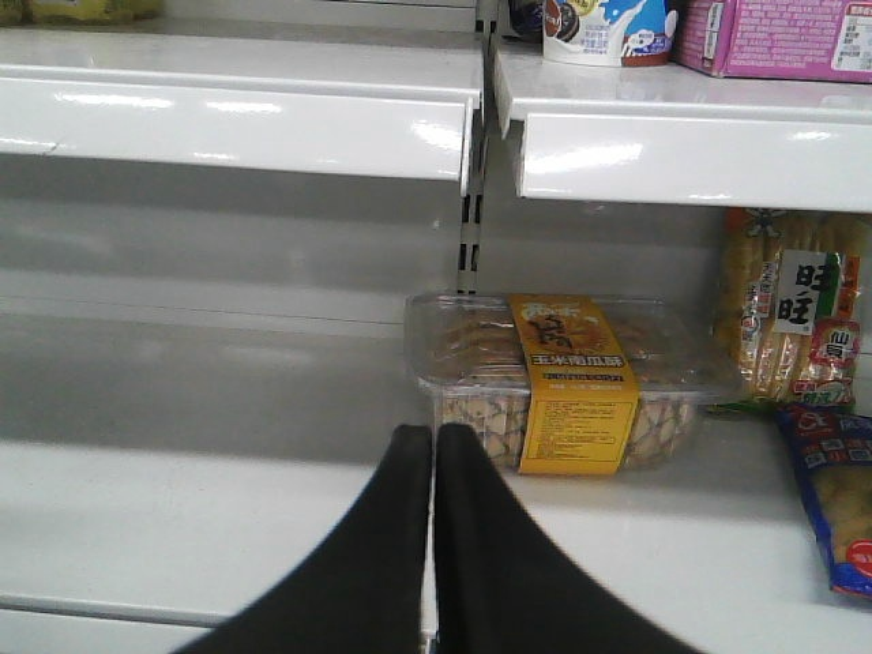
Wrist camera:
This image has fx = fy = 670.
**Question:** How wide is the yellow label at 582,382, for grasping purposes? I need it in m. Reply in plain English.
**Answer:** The yellow label at 582,382 has a width of 0.072 m.

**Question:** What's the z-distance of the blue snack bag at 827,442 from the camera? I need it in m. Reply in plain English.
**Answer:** The camera is separated from the blue snack bag at 827,442 by 0.507 m.

